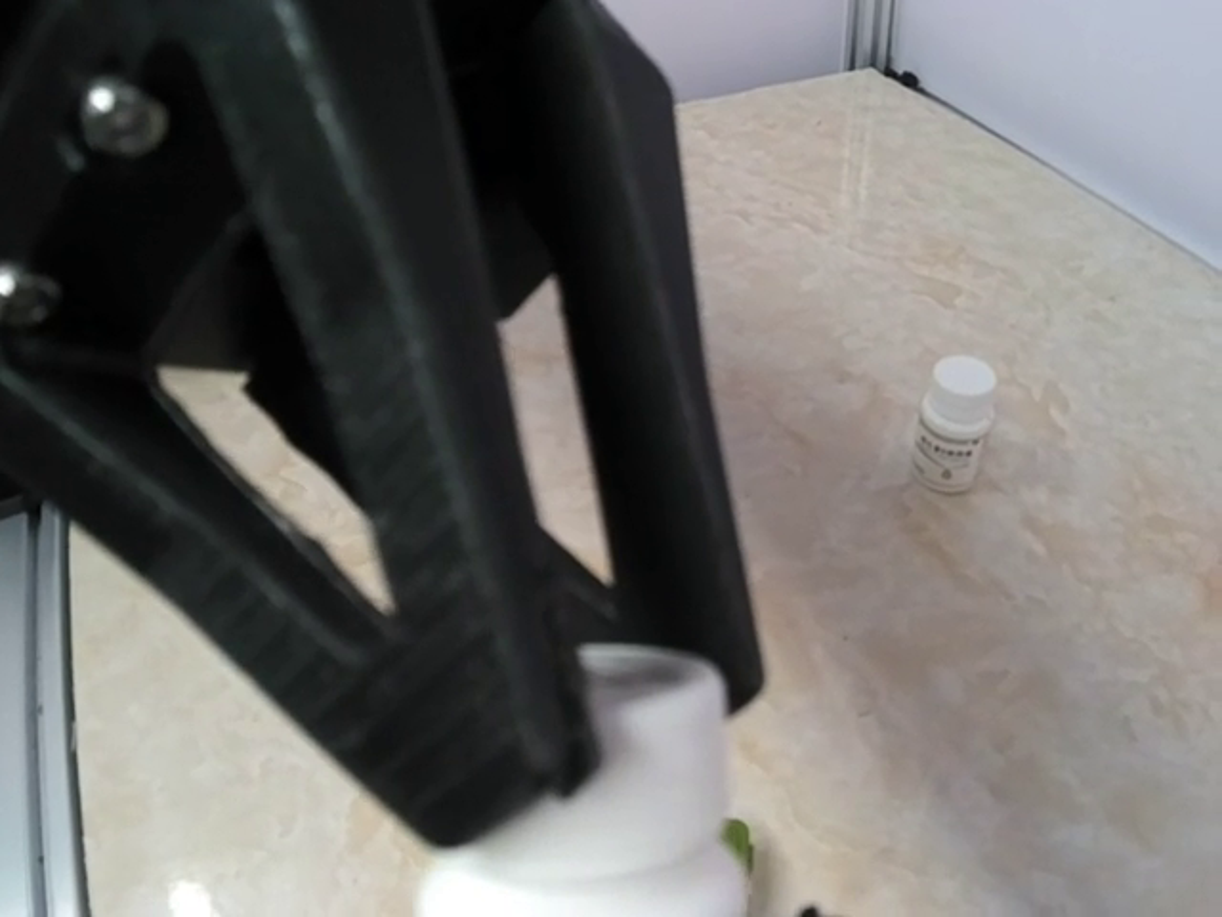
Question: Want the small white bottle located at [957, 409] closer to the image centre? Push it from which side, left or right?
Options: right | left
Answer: right

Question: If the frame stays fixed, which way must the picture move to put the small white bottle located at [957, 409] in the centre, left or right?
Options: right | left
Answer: left

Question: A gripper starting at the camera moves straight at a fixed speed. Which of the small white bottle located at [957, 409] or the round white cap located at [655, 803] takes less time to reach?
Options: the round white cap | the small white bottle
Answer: the round white cap

